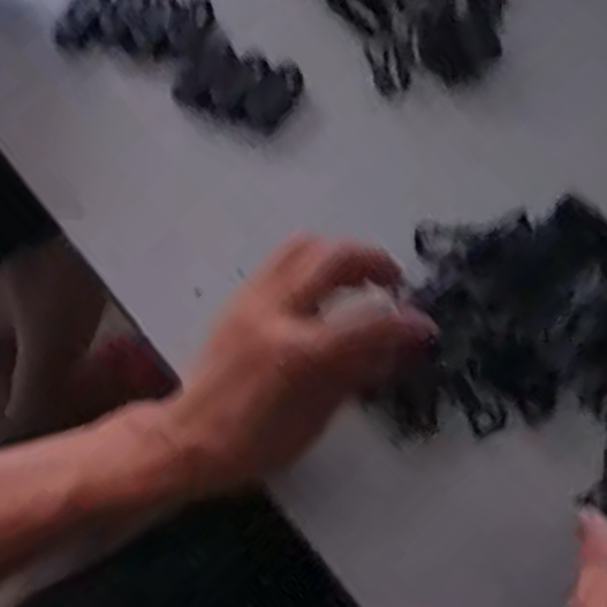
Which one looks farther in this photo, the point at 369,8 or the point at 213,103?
the point at 369,8

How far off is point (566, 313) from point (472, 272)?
5.5cm

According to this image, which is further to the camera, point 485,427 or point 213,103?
point 213,103

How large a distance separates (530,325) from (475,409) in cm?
5.7

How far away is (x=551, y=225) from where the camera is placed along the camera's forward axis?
48.0 cm

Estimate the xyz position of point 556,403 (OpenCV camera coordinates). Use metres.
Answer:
(0.133, 0.052, 0.439)

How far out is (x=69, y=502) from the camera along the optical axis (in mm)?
365

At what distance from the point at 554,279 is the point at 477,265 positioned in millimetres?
43

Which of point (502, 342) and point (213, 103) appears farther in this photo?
point (213, 103)

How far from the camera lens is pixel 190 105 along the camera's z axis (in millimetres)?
512

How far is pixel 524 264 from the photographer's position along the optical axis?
46.9 centimetres

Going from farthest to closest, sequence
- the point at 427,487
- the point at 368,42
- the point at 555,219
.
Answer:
the point at 368,42 > the point at 555,219 > the point at 427,487

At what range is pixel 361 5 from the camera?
564 millimetres

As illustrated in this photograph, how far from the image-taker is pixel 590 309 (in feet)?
1.513

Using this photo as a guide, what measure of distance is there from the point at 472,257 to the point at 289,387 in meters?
0.157

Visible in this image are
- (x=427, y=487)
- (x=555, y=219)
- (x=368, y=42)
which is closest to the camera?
(x=427, y=487)

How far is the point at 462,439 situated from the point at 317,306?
4.90 inches

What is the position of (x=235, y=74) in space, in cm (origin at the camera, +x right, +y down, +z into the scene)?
(-4.3, -14.5, 52.2)

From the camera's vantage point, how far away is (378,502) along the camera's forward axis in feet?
1.406

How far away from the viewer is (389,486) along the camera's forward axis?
16.91 inches

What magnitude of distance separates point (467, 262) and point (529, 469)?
117 millimetres

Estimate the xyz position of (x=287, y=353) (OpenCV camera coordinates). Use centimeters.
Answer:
(-0.7, 2.2, 36.5)

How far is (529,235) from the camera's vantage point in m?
0.477
